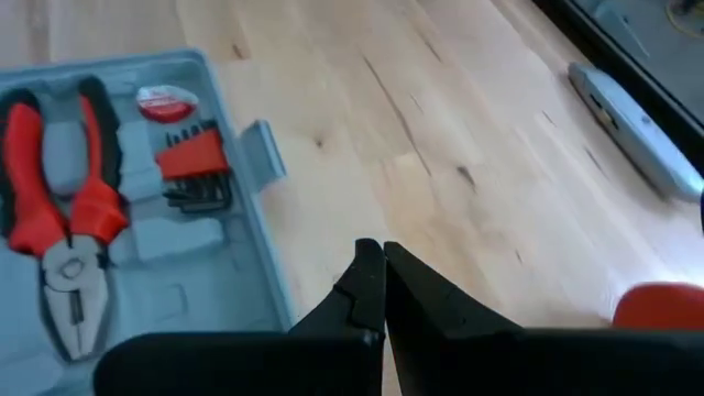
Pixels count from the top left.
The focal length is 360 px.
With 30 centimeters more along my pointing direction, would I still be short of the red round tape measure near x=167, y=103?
no
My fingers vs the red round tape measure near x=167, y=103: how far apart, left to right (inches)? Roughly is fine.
5 inches left
